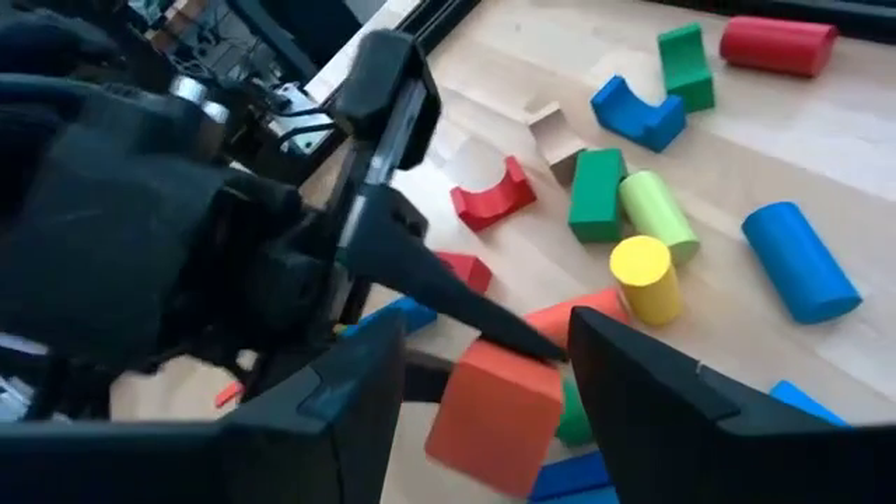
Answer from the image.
How long is the green cylinder at (658, 217) at its longest point (m)?
approximately 0.066 meters

What's the green cylinder at (658, 217)'s width (m)?
approximately 0.029 meters

